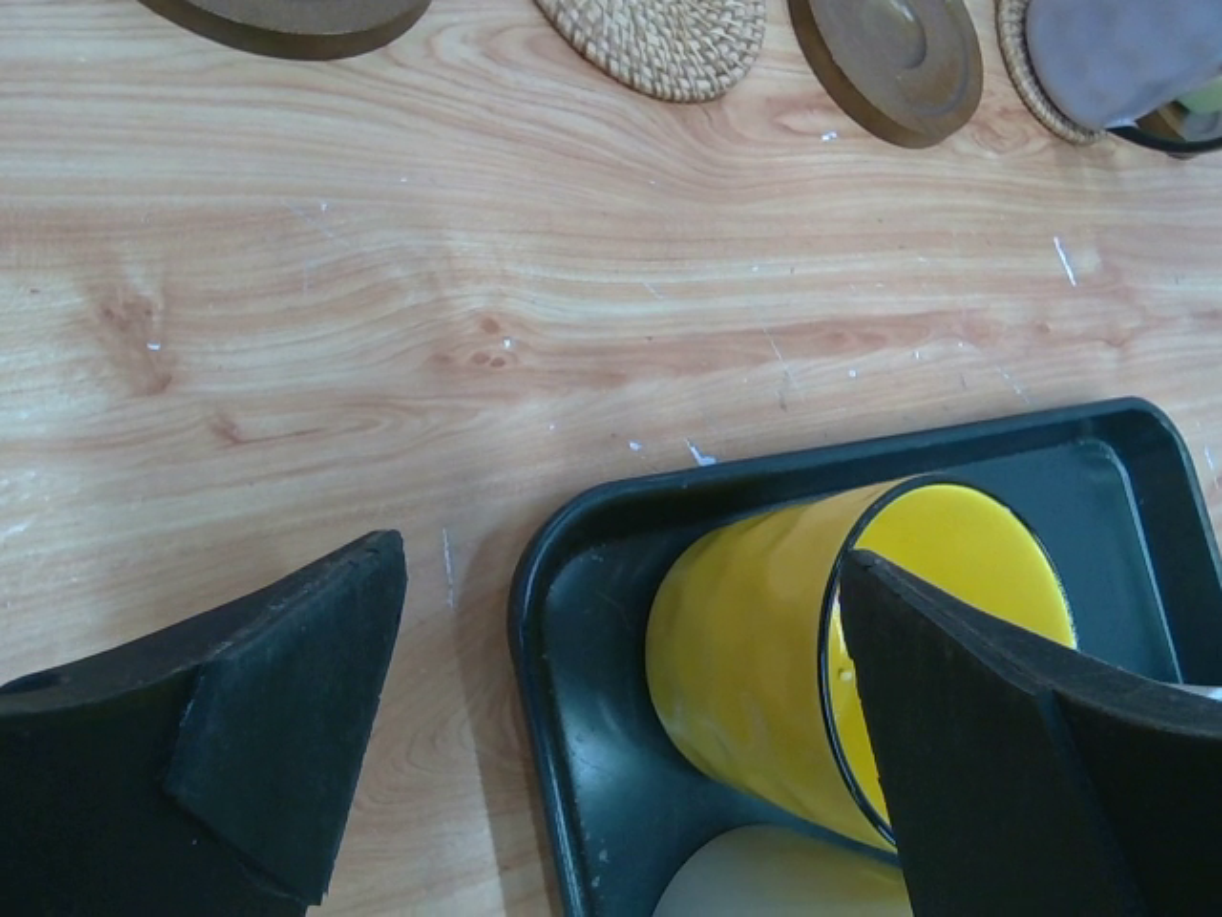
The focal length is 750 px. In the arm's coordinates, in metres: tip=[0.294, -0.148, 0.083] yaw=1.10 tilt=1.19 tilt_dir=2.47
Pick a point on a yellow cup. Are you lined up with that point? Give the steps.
Yellow cup: at (764, 669)
Going straight down, the gripper lands at: (529, 582)
Gap right in the image ≈ 0.041 m
Gap up in the image ≈ -0.021 m
Image right, in the arm's axes = (cos(yaw), sin(yaw)) = (cos(1.10), sin(1.10)) = (0.454, 0.891)
Image up, in the arm's axes = (-sin(yaw), cos(yaw)) = (-0.891, 0.454)
Move = gap right × image right + gap up × image up = 0.041 × (0.454, 0.891) + (-0.021) × (-0.891, 0.454) = (0.037, 0.027) m
New position = tip + move = (0.294, -0.148) + (0.037, 0.027) = (0.331, -0.121) m
Length of the move = √(0.037² + 0.027²) = 0.046 m
Lined up (within 0.02 m)? 0.046 ≥ 0.02, so no
